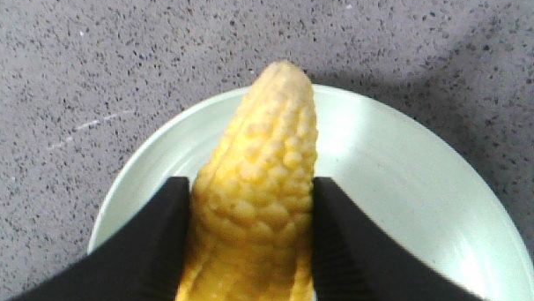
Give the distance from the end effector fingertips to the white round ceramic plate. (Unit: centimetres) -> approximately 9.8 cm
